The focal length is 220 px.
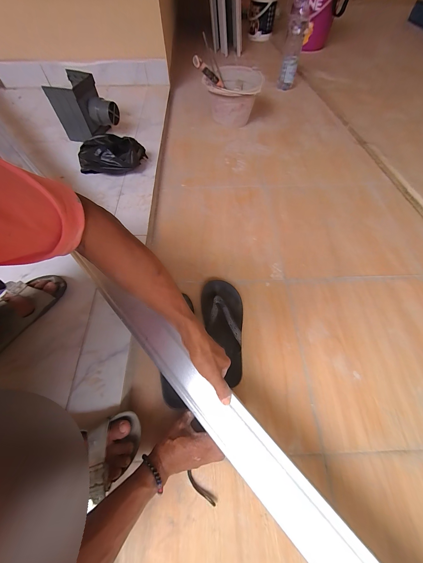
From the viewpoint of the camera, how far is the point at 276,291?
24.04 inches

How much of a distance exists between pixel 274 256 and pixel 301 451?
0.461 metres

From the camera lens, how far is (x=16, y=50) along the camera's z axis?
38.72 inches

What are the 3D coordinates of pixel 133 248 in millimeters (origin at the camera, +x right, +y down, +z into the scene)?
(-100, -43, 285)

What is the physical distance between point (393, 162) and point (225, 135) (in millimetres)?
655

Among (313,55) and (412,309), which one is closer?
(412,309)

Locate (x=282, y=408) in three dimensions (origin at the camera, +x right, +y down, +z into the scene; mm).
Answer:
(150, 269, 472)

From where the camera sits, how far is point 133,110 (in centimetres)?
96.5

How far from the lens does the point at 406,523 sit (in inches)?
14.85

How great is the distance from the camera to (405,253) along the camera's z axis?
655 millimetres

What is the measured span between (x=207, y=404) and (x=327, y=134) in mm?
1096

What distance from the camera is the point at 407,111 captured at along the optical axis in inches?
38.10

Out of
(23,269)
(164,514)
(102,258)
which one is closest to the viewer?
(102,258)

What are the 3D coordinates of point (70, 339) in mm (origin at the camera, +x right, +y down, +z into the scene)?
(-327, 135, 517)

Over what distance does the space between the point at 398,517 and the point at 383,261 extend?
0.568 m

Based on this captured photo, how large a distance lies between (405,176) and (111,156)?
103.1 centimetres

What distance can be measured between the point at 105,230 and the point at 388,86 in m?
1.542

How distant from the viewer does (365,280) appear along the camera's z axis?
2.037ft

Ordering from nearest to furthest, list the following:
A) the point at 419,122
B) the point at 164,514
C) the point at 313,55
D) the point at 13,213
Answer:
1. the point at 13,213
2. the point at 164,514
3. the point at 419,122
4. the point at 313,55

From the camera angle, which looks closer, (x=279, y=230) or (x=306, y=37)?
(x=279, y=230)

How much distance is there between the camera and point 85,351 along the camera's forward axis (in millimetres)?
500

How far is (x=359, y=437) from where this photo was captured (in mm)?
452
